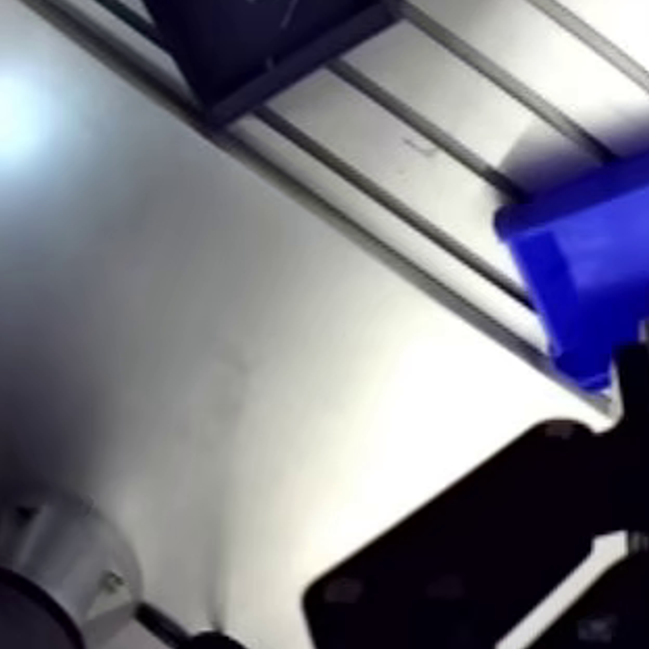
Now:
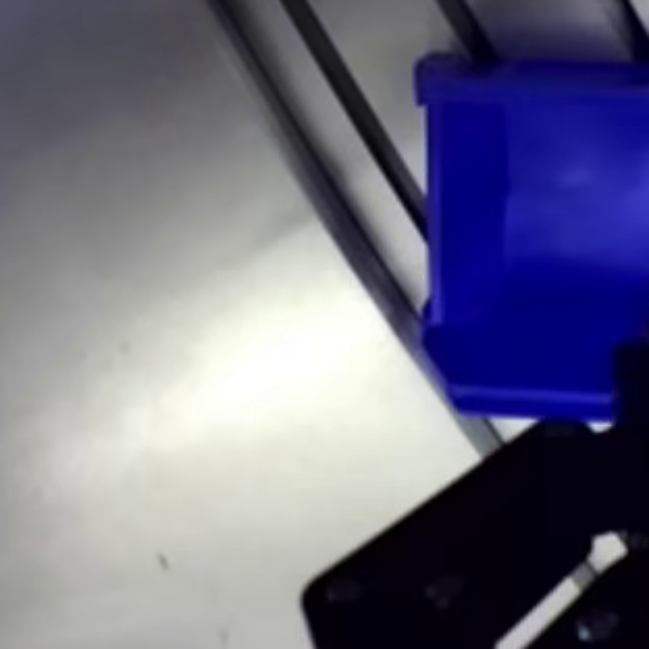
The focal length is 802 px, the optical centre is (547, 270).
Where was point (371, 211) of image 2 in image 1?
[495, 307]
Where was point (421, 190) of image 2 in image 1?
[521, 286]
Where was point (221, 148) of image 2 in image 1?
[395, 308]
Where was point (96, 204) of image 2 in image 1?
[327, 371]
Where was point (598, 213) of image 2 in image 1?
[622, 255]
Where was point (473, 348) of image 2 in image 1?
[585, 358]
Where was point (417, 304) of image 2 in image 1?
[542, 349]
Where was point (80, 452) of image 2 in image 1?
[363, 533]
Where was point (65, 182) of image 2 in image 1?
[300, 366]
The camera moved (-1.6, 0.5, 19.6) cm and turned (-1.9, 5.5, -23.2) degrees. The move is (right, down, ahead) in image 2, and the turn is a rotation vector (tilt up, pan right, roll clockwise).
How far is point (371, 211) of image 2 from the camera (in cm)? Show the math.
In image 1: (495, 307)
Lens distortion: small
Without the rotation = (495, 307) rotated by (1.9, -5.5, 23.2) degrees = (414, 242)
Disparity in x = 414 - 371 = 43 px
Pixels from centre = 414 - 547 = -133 px
Depth = (focal length * move right - pixels from centre * move ahead) / disparity = (802 * (-1.6) - (-133) * 19.6) / 43 = (-1283.2 - (-2606.8)) / 43 = 1323.6 / 43 = 30.8 cm
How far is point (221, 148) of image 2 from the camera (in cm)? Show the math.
In image 1: (395, 308)
Lens distortion: too large to triangulate
Depth ≈ 27.9 cm
